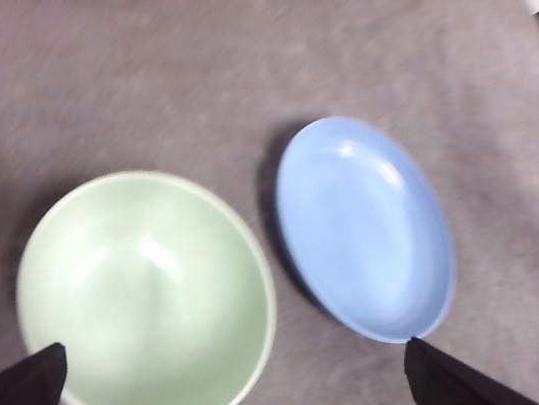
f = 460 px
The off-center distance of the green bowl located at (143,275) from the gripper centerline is 61 mm left.
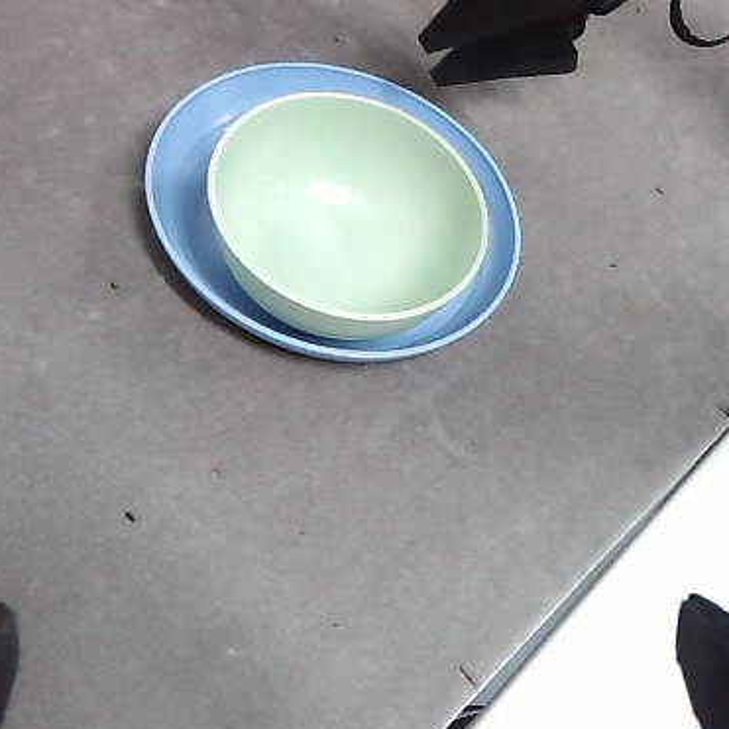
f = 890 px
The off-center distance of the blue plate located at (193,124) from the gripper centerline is 85 mm left.
